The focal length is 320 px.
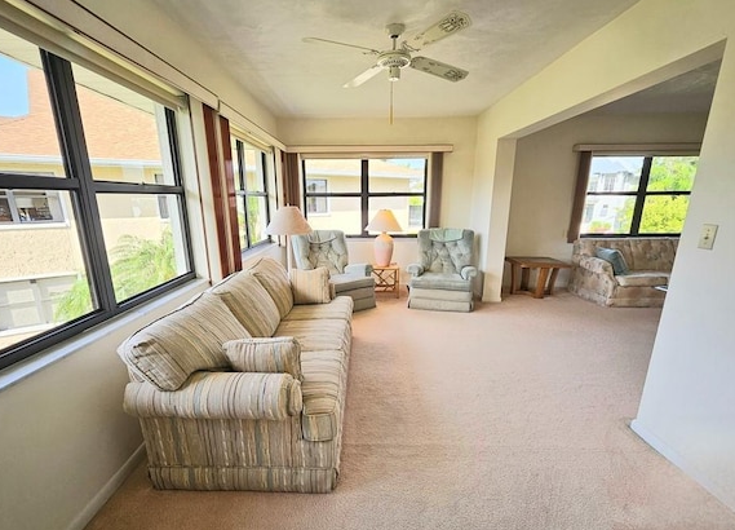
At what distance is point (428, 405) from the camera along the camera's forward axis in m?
2.09

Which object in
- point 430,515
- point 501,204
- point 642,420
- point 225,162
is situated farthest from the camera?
point 501,204

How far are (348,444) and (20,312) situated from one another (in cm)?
158

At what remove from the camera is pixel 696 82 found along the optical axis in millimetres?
2941

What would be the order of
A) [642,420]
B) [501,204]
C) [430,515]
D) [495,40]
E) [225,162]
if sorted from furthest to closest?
[501,204], [225,162], [495,40], [642,420], [430,515]

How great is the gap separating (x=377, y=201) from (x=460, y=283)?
1.85 m

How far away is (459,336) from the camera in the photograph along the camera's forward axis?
10.3 ft

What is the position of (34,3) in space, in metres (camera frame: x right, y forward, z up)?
(-1.18, 1.20, 0.93)

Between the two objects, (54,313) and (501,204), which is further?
(501,204)

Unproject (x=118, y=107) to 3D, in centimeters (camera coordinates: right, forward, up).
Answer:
(-140, 187, 88)

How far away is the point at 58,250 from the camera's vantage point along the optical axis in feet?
4.86

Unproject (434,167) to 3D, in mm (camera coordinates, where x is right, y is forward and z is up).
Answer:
(963, 4526, 1367)

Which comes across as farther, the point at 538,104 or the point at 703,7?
the point at 538,104

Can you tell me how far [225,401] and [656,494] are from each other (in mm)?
2004

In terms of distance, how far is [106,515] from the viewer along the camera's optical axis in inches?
54.2

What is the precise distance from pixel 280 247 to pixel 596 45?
3839 millimetres

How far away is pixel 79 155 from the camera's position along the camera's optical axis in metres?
1.53

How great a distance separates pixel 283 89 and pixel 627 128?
4.40 meters

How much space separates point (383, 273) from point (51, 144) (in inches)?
139

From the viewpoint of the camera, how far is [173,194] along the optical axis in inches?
94.2

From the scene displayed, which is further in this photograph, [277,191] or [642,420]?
[277,191]

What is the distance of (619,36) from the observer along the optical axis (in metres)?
1.90

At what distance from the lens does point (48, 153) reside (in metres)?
1.44
